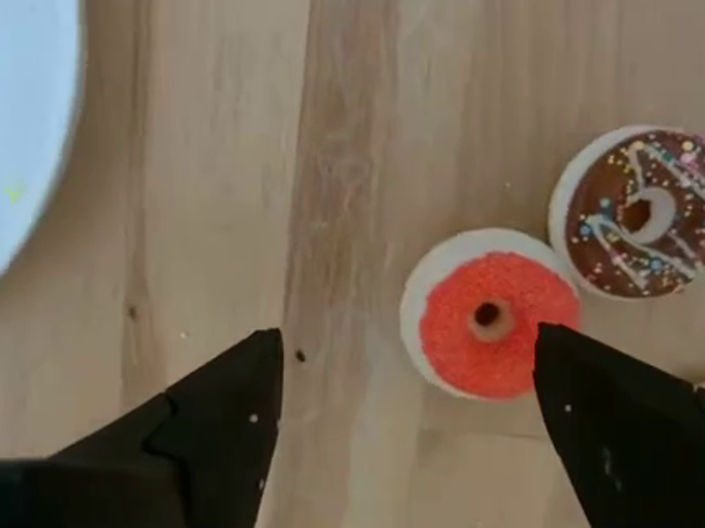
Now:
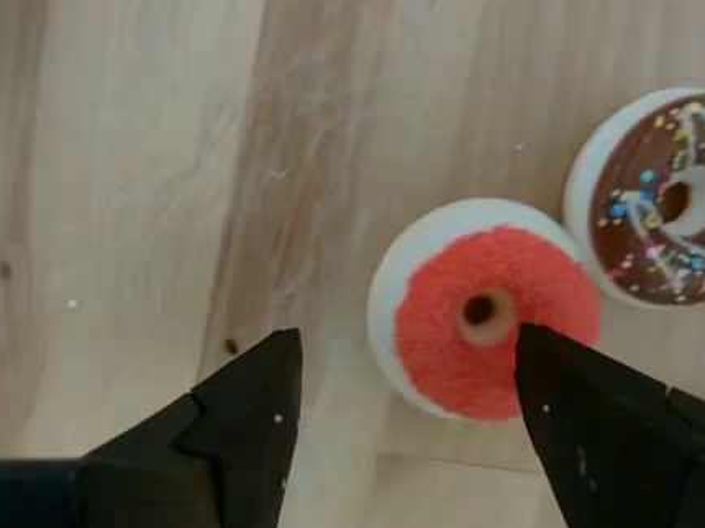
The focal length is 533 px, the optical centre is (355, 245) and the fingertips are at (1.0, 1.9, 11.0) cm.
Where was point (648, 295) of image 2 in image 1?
[620, 292]
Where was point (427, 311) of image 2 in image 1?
[443, 320]
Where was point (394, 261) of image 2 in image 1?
[415, 283]
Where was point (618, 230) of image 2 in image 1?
[588, 245]
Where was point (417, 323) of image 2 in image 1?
[436, 329]
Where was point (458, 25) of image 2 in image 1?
[449, 96]
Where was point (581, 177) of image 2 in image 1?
[558, 205]
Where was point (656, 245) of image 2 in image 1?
[619, 254]
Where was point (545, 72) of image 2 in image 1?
[523, 124]
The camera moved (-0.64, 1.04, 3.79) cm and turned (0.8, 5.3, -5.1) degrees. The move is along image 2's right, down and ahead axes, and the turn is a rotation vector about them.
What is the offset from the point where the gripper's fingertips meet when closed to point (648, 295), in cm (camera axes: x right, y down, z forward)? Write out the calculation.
Same point in image 1: (620, 292)
Lens distortion: small
Without the rotation = (620, 292) rotated by (-0.8, -5.3, 5.1) degrees = (556, 318)
Shift in x = 556 - 648 = -92 px
Pixels from centre = 556 - 355 = 201 px
Depth = (focal length × move right - pixels from centre × move ahead) / shift = (533 × (-0.64) - 201 × 3.79) / (-92) = (-341.12 - 761.79) / (-92) = -1102.91 / (-92) = 12.0 cm
Right of the camera = (x - centre x) × depth / focal length = (648 - 355) × 12.0 / 533 = 6.6 cm
Down from the camera = (y - centre y) × depth / focal length = (295 - 245) × 12.0 / 533 = 1.1 cm
From the fingertips = (right, down, depth) - fingertips = (6.6, 1.1, 12.0) - (1.0, 1.9, 11.0) = (5.6, -0.8, 1.0) cm
Is that point where the fingertips would close? no
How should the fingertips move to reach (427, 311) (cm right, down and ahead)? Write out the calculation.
Same point in image 1: (443, 320)
Lens distortion: small
Without the rotation = (443, 320) rotated by (-0.8, -5.3, 5.1) degrees = (386, 332)
Shift in x = 386 - 427 = -41 px
Pixels from centre = 386 - 355 = 31 px
Depth = (focal length × move right - pixels from centre × move ahead) / shift = (533 × (-0.64) - 31 × 3.79) / (-41) = (-341.12 - 117.49) / (-41) = -458.61 / (-41) = 11.2 cm
Right of the camera = (x - centre x) × depth / focal length = (427 - 355) × 11.2 / 533 = 1.5 cm
Down from the camera = (y - centre y) × depth / focal length = (311 - 245) × 11.2 / 533 = 1.4 cm
From the fingertips = (right, down, depth) - fingertips = (1.5, 1.4, 11.2) - (1.0, 1.9, 11.0) = (0.5, -0.5, 0.2) cm
Is that point where the fingertips would close? yes
